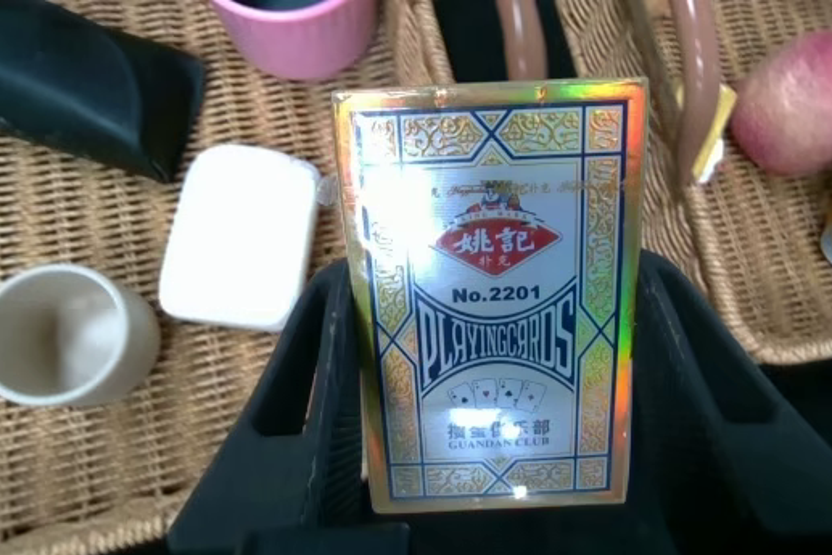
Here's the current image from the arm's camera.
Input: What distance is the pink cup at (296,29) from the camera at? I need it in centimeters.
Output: About 23.9 centimeters
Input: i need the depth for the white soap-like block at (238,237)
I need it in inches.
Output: About 9.1 inches
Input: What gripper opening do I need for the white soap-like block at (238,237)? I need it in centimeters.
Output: About 6.0 centimeters
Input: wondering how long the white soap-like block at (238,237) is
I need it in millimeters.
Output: About 84 millimeters
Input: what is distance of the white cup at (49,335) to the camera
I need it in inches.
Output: About 9.0 inches
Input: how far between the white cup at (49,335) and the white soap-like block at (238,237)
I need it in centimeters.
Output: About 9.5 centimeters
